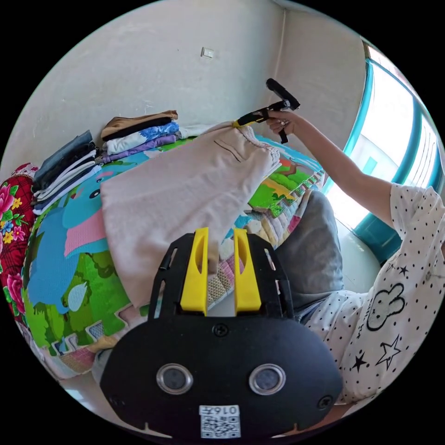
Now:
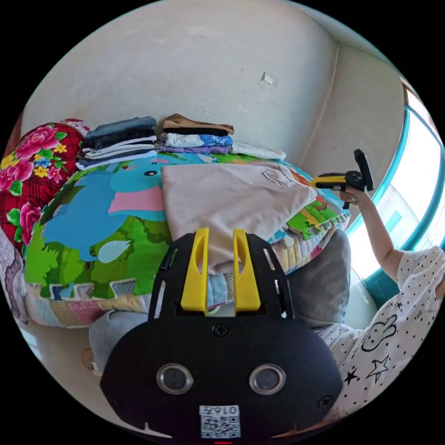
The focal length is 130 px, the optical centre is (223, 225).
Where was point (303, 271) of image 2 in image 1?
[285, 246]
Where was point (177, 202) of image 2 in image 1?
[115, 223]
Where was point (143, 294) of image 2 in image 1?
[114, 332]
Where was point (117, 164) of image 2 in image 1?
[67, 195]
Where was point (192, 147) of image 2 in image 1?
[135, 146]
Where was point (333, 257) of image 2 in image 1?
[314, 224]
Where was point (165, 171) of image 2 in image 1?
[102, 189]
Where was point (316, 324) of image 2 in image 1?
[313, 297]
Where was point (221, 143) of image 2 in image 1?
[166, 132]
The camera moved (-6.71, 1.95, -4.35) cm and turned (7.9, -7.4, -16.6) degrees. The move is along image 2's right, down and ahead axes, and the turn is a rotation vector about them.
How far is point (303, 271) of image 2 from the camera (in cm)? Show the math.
Match in image 1: (285, 246)
Lens distortion: too large to triangulate
Depth by eye ≈ 40.2 cm
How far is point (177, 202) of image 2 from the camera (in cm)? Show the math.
Match in image 1: (115, 223)
Lens distortion: too large to triangulate
Depth by eye ≈ 25.3 cm
